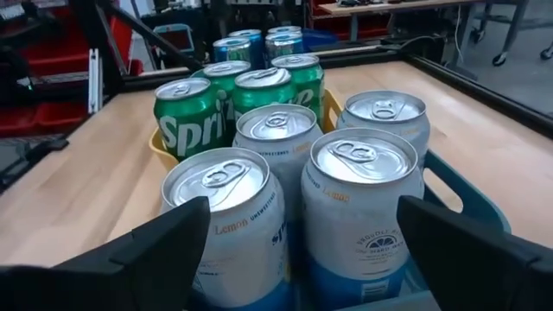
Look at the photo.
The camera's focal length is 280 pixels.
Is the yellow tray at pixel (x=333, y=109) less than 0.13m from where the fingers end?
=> no
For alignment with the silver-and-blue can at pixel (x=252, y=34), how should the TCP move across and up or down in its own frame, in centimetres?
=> left 4.6cm, then up 8.1cm
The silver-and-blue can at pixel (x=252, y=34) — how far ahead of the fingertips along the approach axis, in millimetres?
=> 352mm
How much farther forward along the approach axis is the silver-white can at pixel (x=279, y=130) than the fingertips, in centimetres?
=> 8.0cm
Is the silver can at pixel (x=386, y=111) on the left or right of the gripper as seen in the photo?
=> right
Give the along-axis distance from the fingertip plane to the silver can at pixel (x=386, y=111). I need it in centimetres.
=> 9.5cm
